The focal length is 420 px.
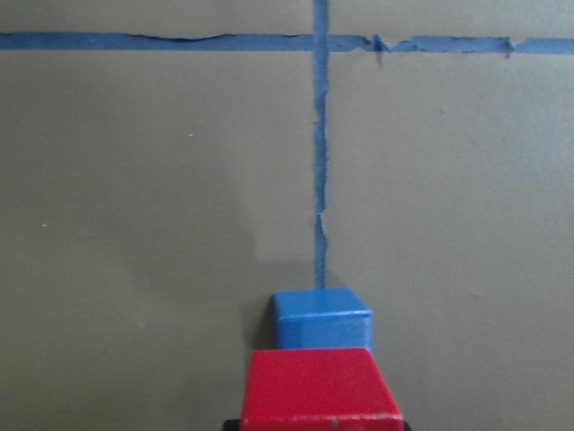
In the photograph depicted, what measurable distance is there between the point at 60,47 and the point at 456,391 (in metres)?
0.334

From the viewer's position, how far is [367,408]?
0.139m

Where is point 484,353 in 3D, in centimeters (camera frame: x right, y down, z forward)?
(13.7, 9.4, 29.0)

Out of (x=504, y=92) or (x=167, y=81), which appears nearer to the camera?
(x=167, y=81)

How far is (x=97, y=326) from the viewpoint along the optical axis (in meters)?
0.257

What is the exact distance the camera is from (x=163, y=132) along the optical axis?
0.822 ft

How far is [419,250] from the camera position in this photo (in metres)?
0.277

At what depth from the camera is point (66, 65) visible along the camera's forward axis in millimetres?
240

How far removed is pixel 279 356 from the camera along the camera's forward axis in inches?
6.74

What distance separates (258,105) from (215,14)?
0.190 ft

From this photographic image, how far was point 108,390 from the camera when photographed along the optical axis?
261 millimetres

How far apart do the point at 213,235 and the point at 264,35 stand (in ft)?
0.413

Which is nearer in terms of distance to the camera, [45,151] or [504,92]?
[45,151]

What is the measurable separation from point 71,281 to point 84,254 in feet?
0.060

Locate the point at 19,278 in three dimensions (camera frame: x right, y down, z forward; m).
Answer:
(-0.160, 0.036, 0.249)

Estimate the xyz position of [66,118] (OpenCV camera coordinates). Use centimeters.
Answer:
(-12.9, -5.8, 24.3)

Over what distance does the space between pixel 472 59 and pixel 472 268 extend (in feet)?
0.449

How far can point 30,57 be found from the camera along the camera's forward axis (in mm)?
238

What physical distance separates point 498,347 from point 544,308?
4.3 centimetres

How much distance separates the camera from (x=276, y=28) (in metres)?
0.253
